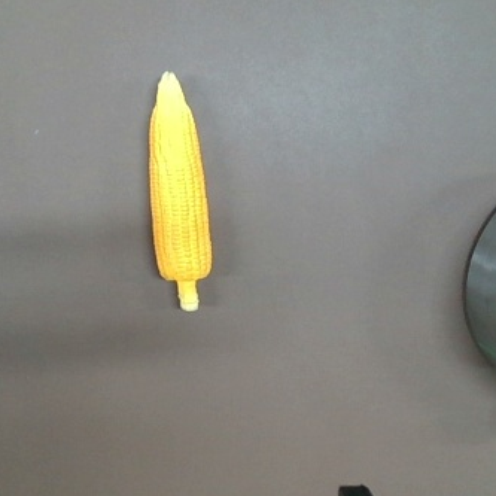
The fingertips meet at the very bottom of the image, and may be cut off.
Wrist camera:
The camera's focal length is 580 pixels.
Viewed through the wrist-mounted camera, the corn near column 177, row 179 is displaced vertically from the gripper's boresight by 11.1 centimeters up.
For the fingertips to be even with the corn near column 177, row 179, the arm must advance 33.9 centimeters.
